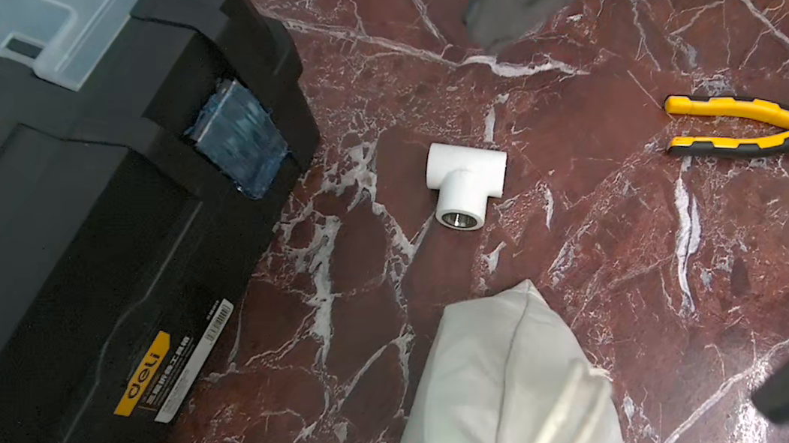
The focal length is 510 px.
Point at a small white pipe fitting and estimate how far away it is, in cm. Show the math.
Location: (465, 172)
Opposite edges: (426, 183), (502, 193)
Size in pixels = √((502 − 426)² + (193 − 183)²) = 77 px
Physical size ≈ 6.1 cm
Depth = focal length × physical size ÷ size in pixels = 510 × 6.1 ÷ 77 = 40.4 cm
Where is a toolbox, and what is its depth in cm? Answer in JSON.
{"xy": [35, 154], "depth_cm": 24.1}
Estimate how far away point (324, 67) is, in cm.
47.2
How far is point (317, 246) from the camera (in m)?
0.41
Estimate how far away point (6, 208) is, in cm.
23.3
